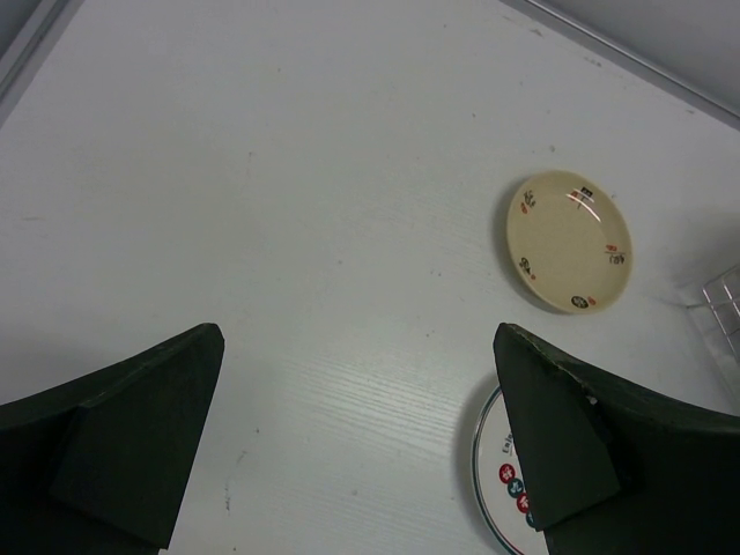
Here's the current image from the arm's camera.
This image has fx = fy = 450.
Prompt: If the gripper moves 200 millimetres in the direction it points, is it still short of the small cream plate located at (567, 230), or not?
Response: Yes.

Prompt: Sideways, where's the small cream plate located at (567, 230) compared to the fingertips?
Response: Right: 206 millimetres.

